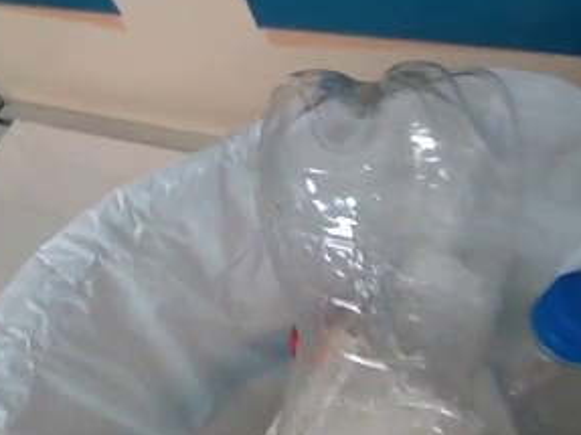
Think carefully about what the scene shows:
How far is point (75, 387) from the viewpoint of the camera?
0.924 feet

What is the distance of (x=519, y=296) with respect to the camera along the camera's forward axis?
31.9cm

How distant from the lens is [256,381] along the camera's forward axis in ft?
1.217

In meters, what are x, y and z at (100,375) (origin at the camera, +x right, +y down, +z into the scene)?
(-0.069, 0.057, 0.291)

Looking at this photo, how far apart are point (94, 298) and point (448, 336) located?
0.428 ft

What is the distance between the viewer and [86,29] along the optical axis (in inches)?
25.44

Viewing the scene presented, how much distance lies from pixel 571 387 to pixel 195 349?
0.150 m

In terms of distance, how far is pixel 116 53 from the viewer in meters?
0.660

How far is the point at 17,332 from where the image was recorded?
0.269m

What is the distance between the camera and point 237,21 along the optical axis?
21.82 inches

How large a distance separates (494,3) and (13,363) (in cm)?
32.2

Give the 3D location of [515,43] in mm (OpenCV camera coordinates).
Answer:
(132, -102, 464)

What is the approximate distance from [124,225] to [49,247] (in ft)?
0.088

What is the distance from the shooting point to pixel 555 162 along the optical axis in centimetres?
25.4
